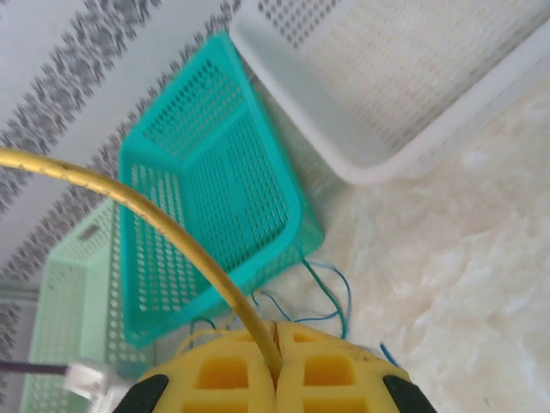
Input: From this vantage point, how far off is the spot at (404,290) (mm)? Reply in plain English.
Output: Relative to the camera, the spot at (404,290) sits at a depth of 304 mm.
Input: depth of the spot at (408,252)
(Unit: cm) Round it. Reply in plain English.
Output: The spot at (408,252) has a depth from the camera of 31 cm.
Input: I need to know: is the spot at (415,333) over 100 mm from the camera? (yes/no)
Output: yes
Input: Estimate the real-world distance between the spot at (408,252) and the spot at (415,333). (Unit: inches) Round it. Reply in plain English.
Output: Measured point to point, the spot at (408,252) and the spot at (415,333) are 3 in apart.
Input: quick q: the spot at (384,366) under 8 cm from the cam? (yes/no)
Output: yes
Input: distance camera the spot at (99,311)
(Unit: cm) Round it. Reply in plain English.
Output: Looking through the camera, the spot at (99,311) is about 64 cm away.
